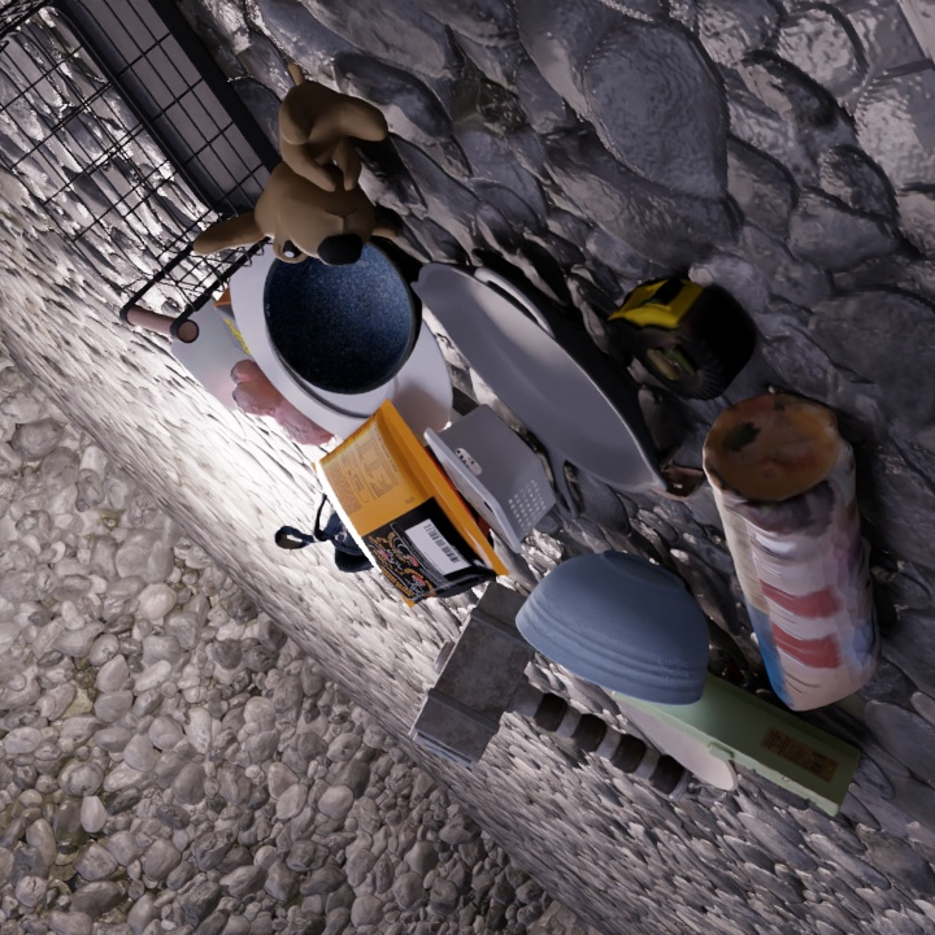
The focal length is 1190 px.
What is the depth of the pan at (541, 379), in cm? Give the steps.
Opposite edges: (445, 264), (663, 494)
Physical size across the line of sight ≈ 21.2 cm
Size in the image = √((663 − 445)² + (494 − 264)²) = 317 px
Depth = focal length × physical size ÷ size in the image = 1190 × 21.2 ÷ 317 = 79.6 cm
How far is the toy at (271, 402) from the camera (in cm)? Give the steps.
Opposite edges: (233, 365), (320, 446)
Physical size across the line of sight ≈ 10.7 cm
Size in the image = √((320 − 233)² + (446 − 365)²) = 119 px
Depth = focal length × physical size ÷ size in the image = 1190 × 10.7 ÷ 119 = 107.0 cm
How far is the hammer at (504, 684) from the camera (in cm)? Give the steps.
Opposite edges: (491, 584), (692, 795)
Physical size across the line of sight ≈ 29.6 cm
Size in the image = √((692 − 491)² + (795 − 584)²) = 291 px
Depth = focal length × physical size ÷ size in the image = 1190 × 29.6 ÷ 291 = 121.0 cm
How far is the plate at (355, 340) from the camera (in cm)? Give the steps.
Opposite edges: (243, 340), (437, 340)
Physical size across the line of sight ≈ 15.2 cm
Size in the image = 437 − 243 = 194 px
Depth = focal length × physical size ÷ size in the image = 1190 × 15.2 ÷ 194 = 93.2 cm
